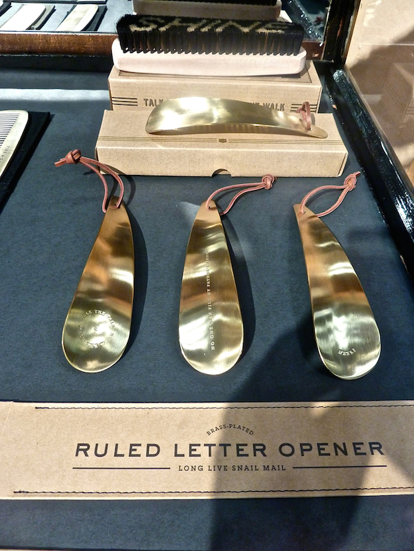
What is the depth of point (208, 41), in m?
0.408
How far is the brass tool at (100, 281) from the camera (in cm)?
29.6
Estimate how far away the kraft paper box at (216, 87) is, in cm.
45.5
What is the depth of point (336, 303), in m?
0.288
